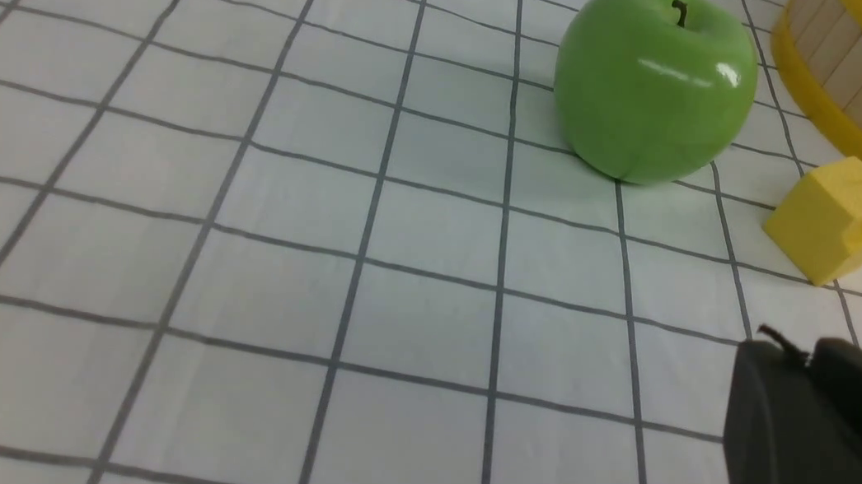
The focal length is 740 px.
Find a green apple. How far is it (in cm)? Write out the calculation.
Location: (655, 69)
Edge pixels: (563, 39), (739, 128)
Span in the image = √((739 - 563)² + (128 - 39)²) = 197 px
Actual span ≈ 7.6 cm
Distance = focal length · actual span / span in the image = 740 · 7.6 / 197 = 28.5 cm
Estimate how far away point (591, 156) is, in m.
0.298
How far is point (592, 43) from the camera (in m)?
0.277
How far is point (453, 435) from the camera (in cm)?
21.1
